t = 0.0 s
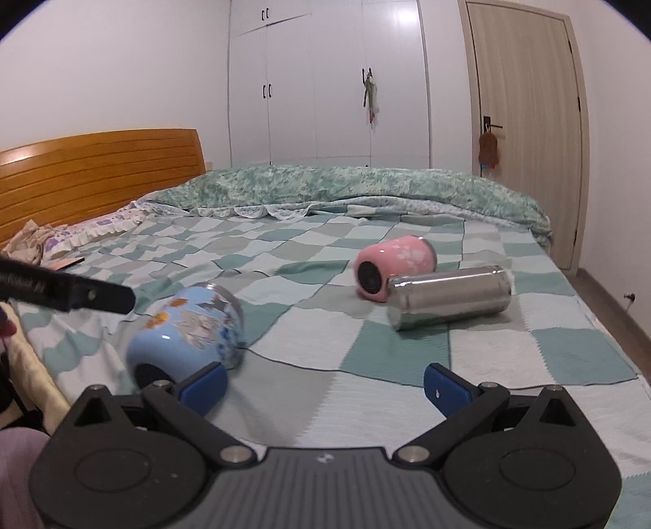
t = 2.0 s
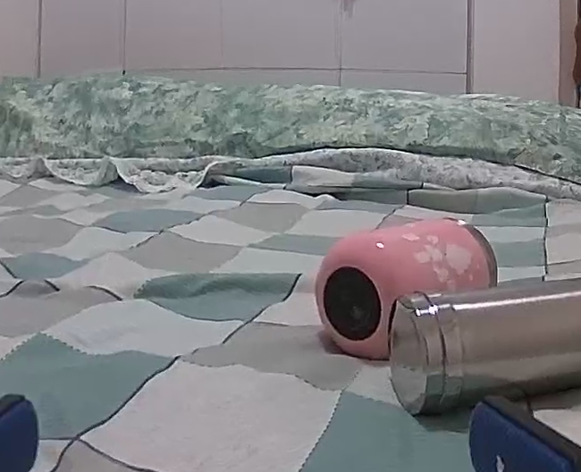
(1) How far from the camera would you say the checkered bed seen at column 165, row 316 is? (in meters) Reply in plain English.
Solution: From where the picture was taken, the checkered bed seen at column 165, row 316 is about 0.474 m away.
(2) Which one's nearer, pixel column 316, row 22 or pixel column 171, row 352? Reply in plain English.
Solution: Weighing pixel column 316, row 22 against pixel column 171, row 352 for camera distance, the nearer is pixel column 171, row 352.
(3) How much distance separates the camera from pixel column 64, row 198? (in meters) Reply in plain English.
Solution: Looking through the camera, pixel column 64, row 198 is about 0.969 m away.
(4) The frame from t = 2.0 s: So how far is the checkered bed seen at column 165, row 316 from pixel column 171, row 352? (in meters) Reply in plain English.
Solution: distance from the checkered bed seen at column 165, row 316 to pixel column 171, row 352 is roughly 0.071 m
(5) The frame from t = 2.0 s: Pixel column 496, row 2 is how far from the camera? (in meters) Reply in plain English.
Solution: The camera sees pixel column 496, row 2 at a depth of 2.067 m.
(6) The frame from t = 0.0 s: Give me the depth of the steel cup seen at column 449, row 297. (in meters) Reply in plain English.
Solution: The distance between the camera and the steel cup seen at column 449, row 297 comes out to 0.326 m.
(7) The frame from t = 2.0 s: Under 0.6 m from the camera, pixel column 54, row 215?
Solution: No
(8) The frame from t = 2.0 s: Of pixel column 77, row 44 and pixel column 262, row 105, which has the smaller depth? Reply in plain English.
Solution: Looking at pixel column 77, row 44 and pixel column 262, row 105, what sits nearer the lens is pixel column 262, row 105.
